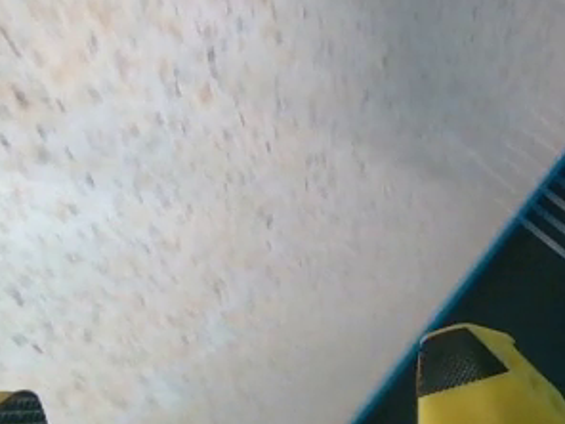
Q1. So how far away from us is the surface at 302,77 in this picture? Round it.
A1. 27cm

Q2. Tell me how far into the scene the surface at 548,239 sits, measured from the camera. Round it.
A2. 71cm

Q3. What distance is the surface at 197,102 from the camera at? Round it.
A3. 24cm

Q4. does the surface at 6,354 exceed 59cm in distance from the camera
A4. no

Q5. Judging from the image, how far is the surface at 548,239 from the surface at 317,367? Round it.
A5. 31cm

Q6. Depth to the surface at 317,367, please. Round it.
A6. 52cm

